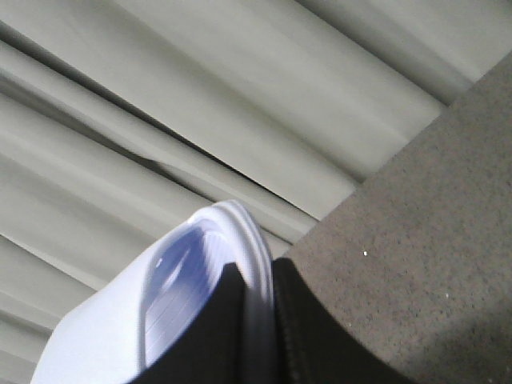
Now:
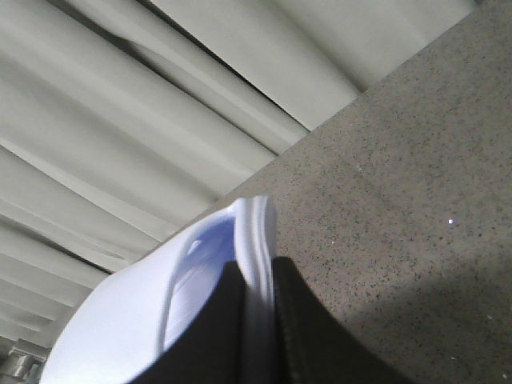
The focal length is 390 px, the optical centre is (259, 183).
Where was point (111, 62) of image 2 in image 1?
[142, 178]
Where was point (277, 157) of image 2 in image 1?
[291, 246]
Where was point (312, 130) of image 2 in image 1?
[320, 220]
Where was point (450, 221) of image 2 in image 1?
[447, 295]
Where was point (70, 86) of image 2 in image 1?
[107, 200]
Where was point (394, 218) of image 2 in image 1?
[400, 297]
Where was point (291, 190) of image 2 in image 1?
[307, 278]
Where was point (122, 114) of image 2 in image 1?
[151, 220]
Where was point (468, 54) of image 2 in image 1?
[443, 149]
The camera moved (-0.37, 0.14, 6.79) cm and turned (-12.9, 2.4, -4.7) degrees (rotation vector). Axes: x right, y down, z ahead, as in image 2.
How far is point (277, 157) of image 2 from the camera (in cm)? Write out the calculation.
Match in image 1: (291, 246)
Lens distortion: small
Corrected for the turn = (291, 246) rotated by (12.9, -2.4, 4.7) degrees = (273, 159)
Disparity in x = 273 - 277 = -4 px, too small to triangulate
Depth by eye ≈ 67.0 cm
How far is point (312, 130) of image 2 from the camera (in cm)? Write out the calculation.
Match in image 1: (320, 220)
Lens distortion: small
Corrected for the turn = (320, 220) rotated by (12.9, -2.4, 4.7) degrees = (304, 136)
Disparity in x = 304 - 312 = -8 px, too small to triangulate
Depth by eye ≈ 61.9 cm
